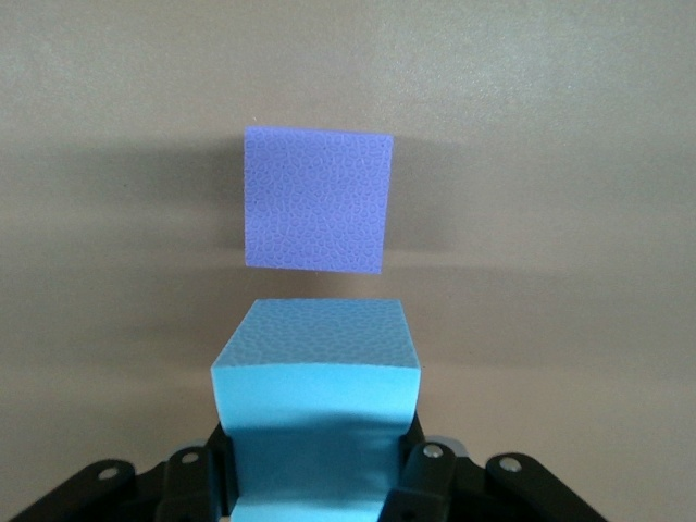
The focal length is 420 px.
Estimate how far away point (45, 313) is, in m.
0.255
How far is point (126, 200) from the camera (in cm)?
23.3
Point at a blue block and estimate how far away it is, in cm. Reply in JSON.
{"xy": [317, 371], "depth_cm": 11.9}
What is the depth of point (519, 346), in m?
0.262
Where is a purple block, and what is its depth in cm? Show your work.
Pixel: (317, 200)
Edges: (243, 195), (387, 204)
Size in pixels = √((387 − 243)² + (204 − 195)²) = 144 px
Real size ≈ 5.9 cm
Distance = focal length × real size / size in pixels = 420 × 5.9 / 144 = 17.2 cm
